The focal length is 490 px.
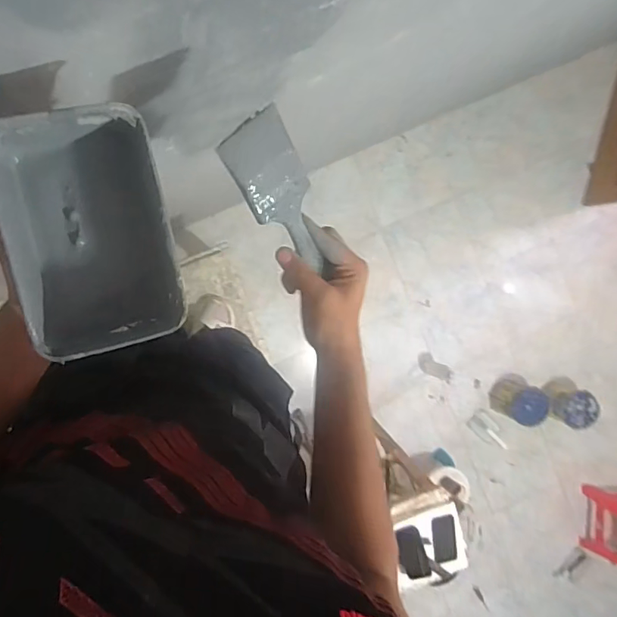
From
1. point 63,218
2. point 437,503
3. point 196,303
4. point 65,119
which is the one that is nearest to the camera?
point 65,119

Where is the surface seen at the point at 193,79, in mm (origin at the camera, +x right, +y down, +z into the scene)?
(-124, -244, 505)

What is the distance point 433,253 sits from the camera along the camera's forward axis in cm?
251.9

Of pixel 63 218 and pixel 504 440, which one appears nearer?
pixel 63 218

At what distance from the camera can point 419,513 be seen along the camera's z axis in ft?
5.794

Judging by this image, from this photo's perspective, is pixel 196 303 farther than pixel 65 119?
Yes

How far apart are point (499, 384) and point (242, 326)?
1.603m

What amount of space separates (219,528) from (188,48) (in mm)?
403

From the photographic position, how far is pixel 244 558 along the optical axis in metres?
0.272

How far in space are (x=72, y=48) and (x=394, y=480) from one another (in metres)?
2.257

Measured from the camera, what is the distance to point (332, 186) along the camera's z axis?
213.9cm

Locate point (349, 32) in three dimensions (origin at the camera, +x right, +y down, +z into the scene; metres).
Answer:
(0.045, -0.330, 0.594)

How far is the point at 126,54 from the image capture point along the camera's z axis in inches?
15.22

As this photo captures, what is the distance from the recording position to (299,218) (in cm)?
47.3

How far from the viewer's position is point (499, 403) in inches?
103.37

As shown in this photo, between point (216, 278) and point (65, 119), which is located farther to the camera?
point (216, 278)

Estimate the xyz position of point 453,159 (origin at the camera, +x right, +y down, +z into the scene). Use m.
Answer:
(0.702, -0.748, 2.577)

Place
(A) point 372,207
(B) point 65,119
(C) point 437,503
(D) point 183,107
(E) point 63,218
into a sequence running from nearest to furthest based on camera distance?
(B) point 65,119
(E) point 63,218
(D) point 183,107
(C) point 437,503
(A) point 372,207

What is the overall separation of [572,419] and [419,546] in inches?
50.91

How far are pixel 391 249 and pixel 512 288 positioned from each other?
0.625 meters

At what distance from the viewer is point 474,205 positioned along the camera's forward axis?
2517 millimetres

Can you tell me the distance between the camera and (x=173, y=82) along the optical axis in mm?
485

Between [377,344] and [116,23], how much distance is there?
2231mm
